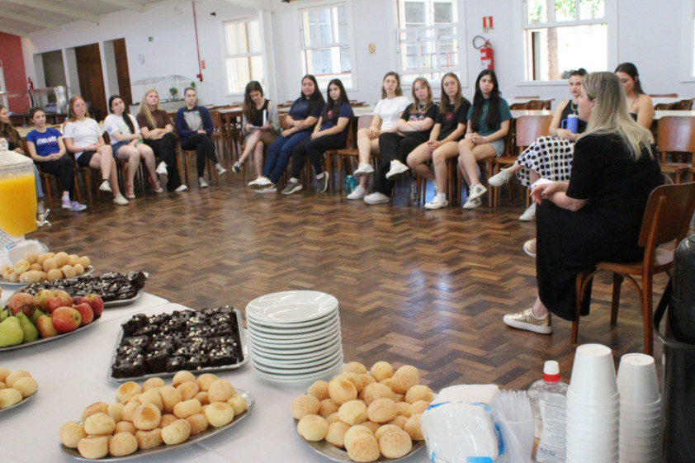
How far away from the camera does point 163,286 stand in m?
4.06

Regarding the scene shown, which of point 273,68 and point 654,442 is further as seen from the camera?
point 273,68

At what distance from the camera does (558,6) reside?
354 inches

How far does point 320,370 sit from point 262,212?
4821mm

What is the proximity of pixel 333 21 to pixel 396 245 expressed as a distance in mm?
8101

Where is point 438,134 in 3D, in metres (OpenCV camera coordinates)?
(0.80, -0.86, 6.15)

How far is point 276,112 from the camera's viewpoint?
25.6ft

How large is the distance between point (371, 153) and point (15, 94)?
12.6 meters

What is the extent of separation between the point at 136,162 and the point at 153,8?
8.45m

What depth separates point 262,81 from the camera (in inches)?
532

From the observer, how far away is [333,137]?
23.2 ft

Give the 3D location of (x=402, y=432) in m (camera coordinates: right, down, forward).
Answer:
(0.09, 0.32, 1.11)

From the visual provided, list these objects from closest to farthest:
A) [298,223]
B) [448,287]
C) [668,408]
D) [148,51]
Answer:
[668,408] < [448,287] < [298,223] < [148,51]

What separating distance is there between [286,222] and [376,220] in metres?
0.76

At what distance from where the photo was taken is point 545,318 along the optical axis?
305 centimetres

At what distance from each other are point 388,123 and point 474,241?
2.26 m

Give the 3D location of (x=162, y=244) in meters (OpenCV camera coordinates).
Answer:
(-1.37, 0.10, 5.16)

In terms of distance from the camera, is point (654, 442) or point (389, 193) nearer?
point (654, 442)

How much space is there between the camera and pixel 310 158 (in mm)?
7214

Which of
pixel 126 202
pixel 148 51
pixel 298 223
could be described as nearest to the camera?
pixel 298 223

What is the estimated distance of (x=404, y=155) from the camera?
20.6 feet

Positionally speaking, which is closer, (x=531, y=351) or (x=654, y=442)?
(x=654, y=442)

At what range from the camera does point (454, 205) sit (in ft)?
19.4
